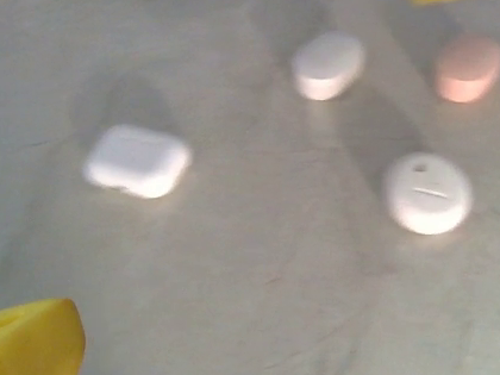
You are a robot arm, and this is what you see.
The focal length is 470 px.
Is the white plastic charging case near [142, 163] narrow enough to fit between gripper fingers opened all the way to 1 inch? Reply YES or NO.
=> NO
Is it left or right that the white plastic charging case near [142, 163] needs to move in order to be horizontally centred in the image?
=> right
